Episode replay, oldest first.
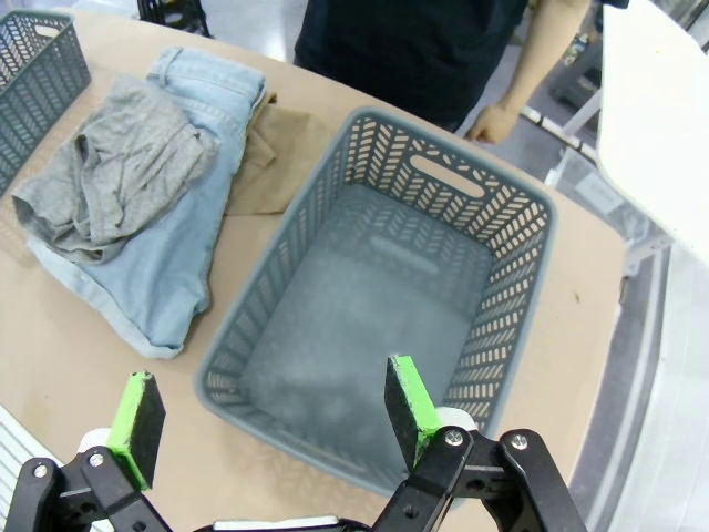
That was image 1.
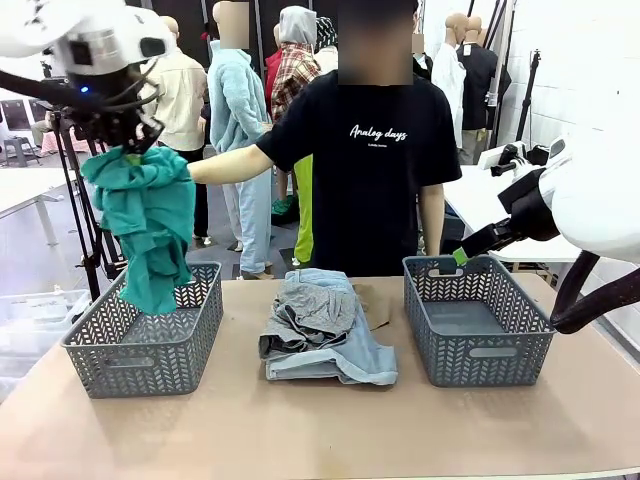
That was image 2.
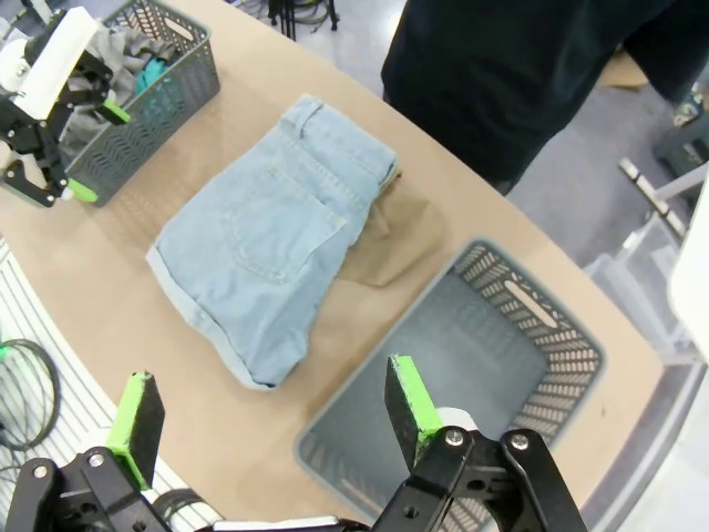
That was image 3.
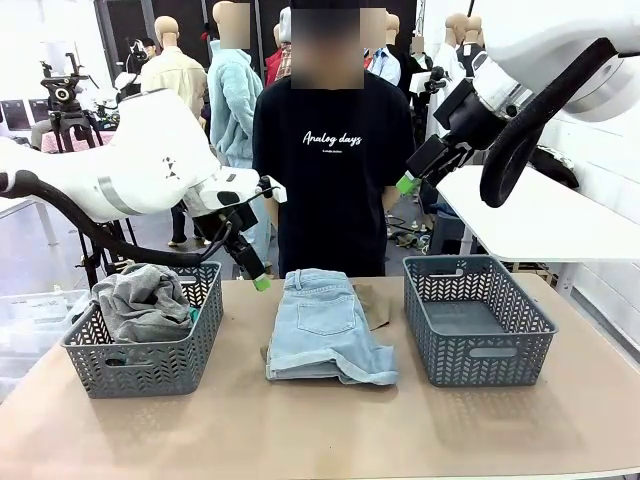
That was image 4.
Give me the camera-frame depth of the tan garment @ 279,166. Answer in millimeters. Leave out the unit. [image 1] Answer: 439
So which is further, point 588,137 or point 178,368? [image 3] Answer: point 588,137
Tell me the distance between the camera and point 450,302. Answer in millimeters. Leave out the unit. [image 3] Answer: 490
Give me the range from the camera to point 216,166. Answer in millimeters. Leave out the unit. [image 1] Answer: 396
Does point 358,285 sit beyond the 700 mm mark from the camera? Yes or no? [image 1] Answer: no
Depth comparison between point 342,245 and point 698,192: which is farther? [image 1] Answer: point 698,192
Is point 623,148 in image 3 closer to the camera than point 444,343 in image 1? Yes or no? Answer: no
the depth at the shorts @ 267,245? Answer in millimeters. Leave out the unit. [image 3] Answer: 437
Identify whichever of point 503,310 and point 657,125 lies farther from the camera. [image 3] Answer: point 657,125
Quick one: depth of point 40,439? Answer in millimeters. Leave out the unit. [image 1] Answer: 334
